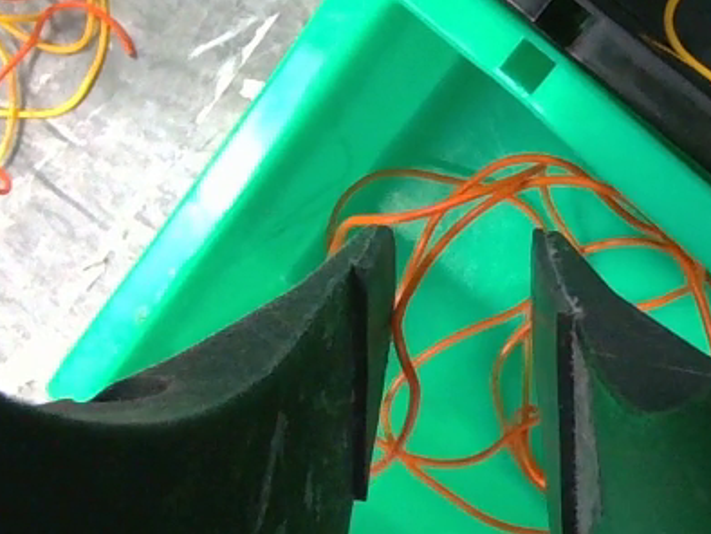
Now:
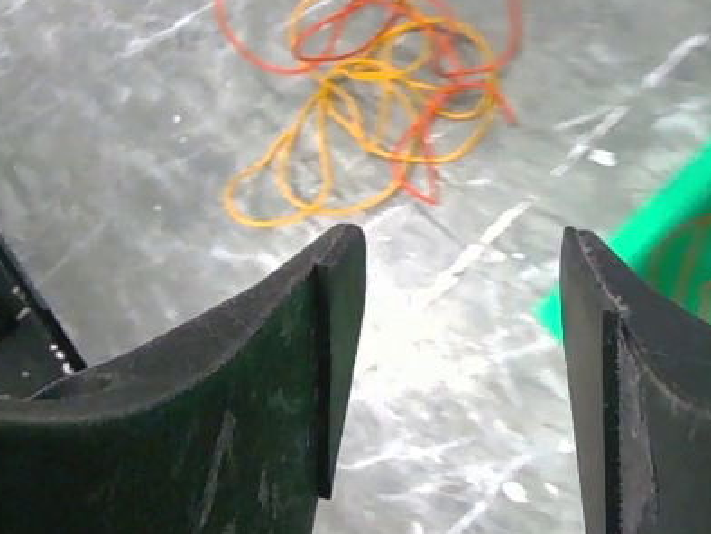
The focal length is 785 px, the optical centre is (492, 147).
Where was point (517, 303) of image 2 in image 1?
hidden
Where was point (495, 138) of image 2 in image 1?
[116, 75]
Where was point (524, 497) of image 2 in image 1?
hidden
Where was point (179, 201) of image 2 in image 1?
out of view
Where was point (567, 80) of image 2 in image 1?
out of view
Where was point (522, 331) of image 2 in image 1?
hidden
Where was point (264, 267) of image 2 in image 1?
out of view
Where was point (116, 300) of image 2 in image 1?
out of view
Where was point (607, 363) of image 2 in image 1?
on the gripper
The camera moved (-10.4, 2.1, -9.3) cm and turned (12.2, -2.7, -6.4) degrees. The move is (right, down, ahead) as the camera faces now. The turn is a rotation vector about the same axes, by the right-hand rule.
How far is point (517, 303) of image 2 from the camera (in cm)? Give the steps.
Same point in image 1: hidden, so can't triangulate
Depth by eye: about 32.7 cm
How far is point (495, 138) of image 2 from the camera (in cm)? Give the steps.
Same point in image 1: (116, 75)
Lens distortion: small
Corrected for the turn = (116, 75) rotated by (-12.2, 2.7, 6.4) degrees = (162, 204)
Parallax in x = 162 - 495 = -333 px
Pixels from centre = 162 - 492 = -330 px
Depth = (focal length * move right - pixels from centre * move ahead) / parallax = (785 * (-10.4) - (-330) * (-9.3)) / (-333) = (-8164 - 3069) / (-333) = -11233 / (-333) = 33.7 cm
